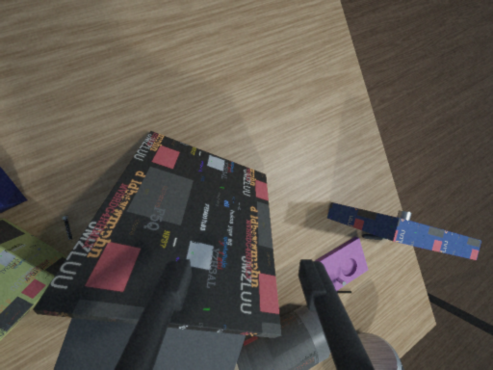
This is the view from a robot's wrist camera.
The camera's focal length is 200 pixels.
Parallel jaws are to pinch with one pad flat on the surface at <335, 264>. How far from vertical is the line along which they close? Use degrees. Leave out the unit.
0
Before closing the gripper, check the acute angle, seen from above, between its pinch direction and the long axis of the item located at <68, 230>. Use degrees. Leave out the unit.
82
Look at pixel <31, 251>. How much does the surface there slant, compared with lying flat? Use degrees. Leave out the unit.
90
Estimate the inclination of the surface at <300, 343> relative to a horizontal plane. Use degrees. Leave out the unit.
40
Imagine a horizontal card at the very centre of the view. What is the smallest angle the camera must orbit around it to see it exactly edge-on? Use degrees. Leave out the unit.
72
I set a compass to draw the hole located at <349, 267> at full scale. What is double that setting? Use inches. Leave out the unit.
1.3
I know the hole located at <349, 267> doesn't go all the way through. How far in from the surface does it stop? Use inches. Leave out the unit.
0.3
